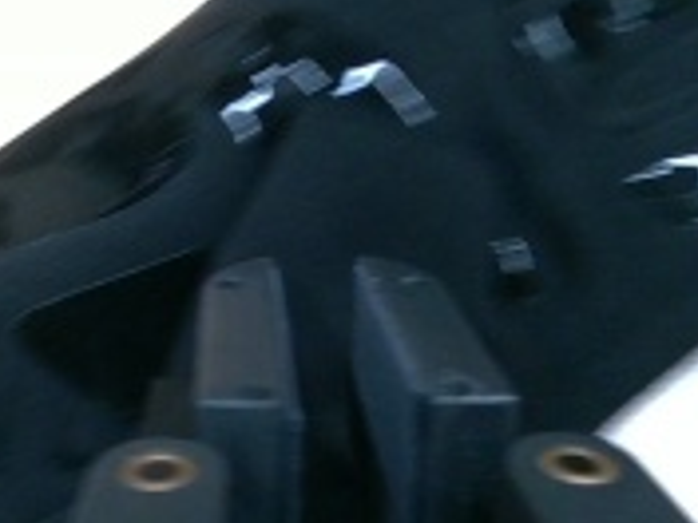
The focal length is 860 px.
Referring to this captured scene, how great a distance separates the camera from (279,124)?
0.415ft

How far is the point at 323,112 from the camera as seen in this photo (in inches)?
4.99

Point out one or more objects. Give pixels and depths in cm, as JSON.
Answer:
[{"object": "black fabric glove", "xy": [196, 211], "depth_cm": 11.8}]

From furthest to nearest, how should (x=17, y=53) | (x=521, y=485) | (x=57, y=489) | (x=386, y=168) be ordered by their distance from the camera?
1. (x=17, y=53)
2. (x=386, y=168)
3. (x=57, y=489)
4. (x=521, y=485)

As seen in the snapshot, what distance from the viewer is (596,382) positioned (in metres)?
0.119

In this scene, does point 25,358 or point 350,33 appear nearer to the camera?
point 25,358

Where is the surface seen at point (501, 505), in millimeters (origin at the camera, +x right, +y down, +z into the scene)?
(12, 19, 70)

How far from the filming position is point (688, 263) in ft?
0.421

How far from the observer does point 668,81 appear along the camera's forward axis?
0.145 metres

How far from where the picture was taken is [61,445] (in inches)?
4.21

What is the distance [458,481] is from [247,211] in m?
0.056

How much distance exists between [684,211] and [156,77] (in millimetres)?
83

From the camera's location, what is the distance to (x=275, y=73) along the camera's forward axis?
0.430 feet

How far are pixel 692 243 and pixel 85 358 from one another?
0.087m

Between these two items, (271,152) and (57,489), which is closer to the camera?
(57,489)

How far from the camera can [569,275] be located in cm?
12.4

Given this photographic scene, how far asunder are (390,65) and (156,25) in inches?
1.96

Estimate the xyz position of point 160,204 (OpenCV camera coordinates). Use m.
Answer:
(-0.026, -0.008, 0.117)
